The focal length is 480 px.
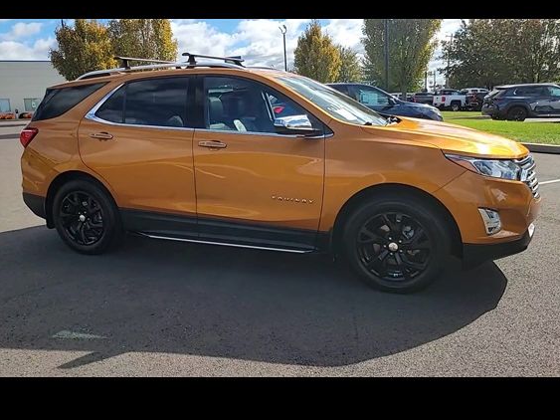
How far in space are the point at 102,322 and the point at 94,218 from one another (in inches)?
64.2

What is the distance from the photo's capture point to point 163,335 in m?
3.35

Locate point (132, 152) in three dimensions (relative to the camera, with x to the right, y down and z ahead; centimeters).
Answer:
(-141, -55, 454)

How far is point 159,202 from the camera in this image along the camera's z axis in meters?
4.53

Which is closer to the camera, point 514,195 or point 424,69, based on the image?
point 514,195

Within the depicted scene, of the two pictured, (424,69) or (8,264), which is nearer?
(8,264)

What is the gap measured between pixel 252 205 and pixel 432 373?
6.59ft

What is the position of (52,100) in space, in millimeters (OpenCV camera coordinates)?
(-2453, -1184, 5084)

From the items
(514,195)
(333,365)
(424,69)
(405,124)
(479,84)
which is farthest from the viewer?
(479,84)

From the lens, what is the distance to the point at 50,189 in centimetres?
500

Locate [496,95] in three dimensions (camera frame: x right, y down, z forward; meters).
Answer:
(10.61, -5.63, 23.57)

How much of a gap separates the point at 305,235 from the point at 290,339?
1.06 m

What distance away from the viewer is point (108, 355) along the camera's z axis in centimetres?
309

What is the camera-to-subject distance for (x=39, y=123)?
16.6 ft

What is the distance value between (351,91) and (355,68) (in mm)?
64981

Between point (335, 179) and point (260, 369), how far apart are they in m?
1.65

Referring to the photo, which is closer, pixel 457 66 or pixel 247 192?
pixel 247 192

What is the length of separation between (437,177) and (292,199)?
1.16 metres

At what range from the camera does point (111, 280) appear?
4.35 meters

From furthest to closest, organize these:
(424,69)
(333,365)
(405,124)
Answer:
1. (424,69)
2. (405,124)
3. (333,365)

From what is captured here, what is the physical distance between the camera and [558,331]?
128 inches

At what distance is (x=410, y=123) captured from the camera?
4466mm

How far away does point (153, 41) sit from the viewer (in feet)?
79.4
